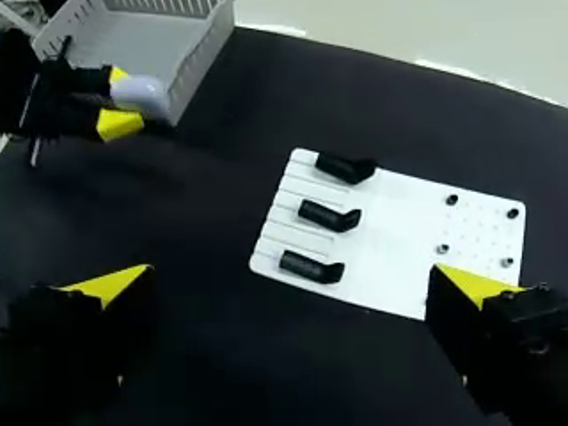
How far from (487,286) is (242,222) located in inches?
13.93

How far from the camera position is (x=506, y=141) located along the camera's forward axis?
42.1cm

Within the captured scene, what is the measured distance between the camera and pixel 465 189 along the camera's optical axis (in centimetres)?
40.7

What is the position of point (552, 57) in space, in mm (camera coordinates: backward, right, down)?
(-1303, 1252, -662)

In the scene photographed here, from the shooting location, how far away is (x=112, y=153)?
486mm

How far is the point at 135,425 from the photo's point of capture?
1.166 feet

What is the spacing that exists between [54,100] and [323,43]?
0.387 meters

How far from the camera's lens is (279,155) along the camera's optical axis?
0.454m

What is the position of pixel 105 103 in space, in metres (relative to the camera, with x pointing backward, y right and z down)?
(-0.313, -0.168, -0.095)

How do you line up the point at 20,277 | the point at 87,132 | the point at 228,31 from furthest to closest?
the point at 228,31, the point at 20,277, the point at 87,132

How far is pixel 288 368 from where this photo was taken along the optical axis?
366 millimetres

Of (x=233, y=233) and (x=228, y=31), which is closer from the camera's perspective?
(x=233, y=233)

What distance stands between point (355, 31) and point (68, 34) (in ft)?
4.271

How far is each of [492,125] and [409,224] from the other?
18.7cm

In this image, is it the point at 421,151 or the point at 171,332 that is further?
the point at 421,151

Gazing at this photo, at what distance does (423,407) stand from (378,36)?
5.029ft

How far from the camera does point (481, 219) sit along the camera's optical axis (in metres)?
0.388

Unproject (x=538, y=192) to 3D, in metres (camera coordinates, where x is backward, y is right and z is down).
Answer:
(-0.390, 0.314, -0.011)

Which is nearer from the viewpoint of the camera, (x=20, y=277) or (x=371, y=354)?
(x=371, y=354)

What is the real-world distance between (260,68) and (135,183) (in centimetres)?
23.8

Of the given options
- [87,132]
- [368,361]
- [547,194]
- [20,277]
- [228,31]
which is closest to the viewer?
[87,132]

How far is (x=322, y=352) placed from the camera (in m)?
0.368

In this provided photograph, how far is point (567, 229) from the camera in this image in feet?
1.206
